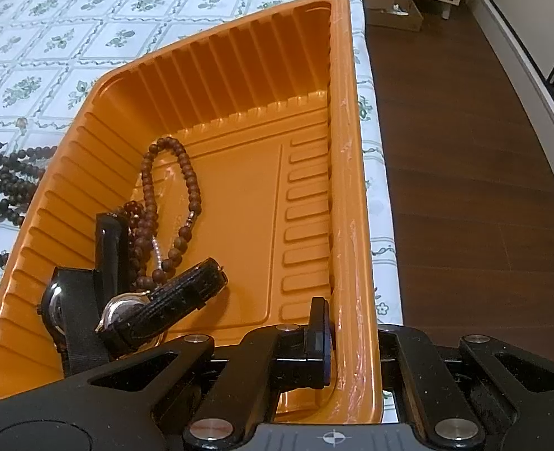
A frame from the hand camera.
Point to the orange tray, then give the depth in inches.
(x=245, y=135), 11.2 inches
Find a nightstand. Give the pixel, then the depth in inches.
Not in view.
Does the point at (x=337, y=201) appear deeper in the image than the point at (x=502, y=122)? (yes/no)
No.
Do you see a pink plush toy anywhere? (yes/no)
No.
